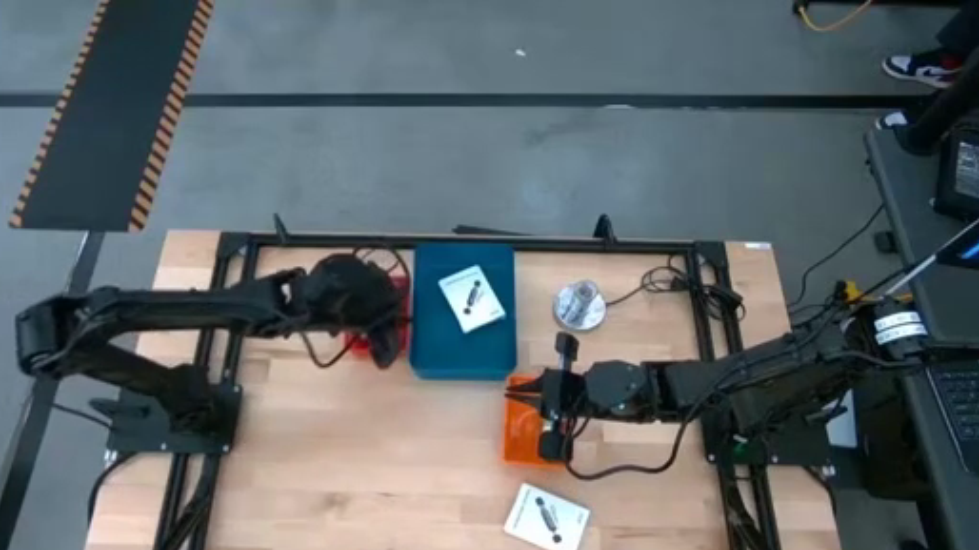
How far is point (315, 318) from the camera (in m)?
0.834
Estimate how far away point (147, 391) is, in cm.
85.7
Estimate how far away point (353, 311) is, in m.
0.866
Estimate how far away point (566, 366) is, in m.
0.893
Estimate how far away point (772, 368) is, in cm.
72.4
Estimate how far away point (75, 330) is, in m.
0.723
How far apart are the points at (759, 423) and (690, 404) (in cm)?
18.8
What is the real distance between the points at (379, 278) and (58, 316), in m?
0.394
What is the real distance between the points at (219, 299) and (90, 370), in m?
0.186
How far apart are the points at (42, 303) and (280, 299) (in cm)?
26.9
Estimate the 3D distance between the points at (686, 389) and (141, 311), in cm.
67.6
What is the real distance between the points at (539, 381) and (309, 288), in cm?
35.3
